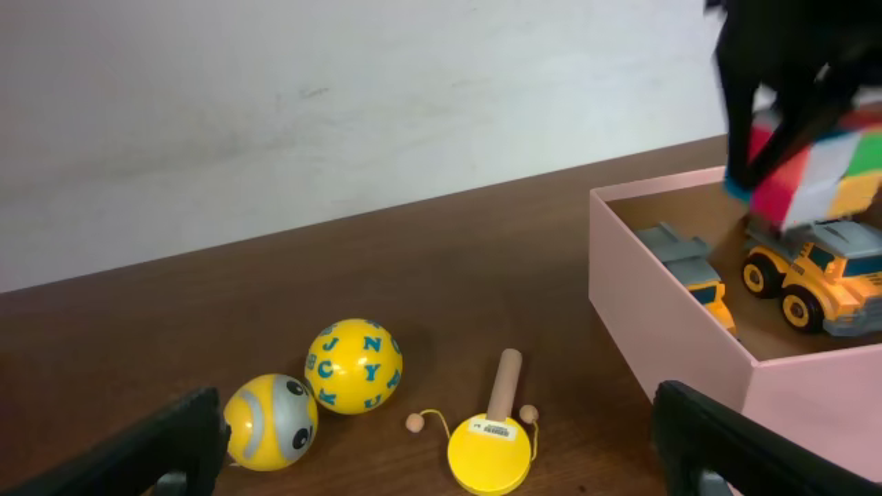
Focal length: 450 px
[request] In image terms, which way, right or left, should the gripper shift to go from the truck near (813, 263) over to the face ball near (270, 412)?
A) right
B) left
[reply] B
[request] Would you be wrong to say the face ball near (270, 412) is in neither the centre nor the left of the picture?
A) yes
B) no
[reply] A
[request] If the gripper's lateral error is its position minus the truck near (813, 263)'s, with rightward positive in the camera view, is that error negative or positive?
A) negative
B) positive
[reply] A
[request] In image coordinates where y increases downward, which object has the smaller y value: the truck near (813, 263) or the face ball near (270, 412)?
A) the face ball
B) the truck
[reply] B
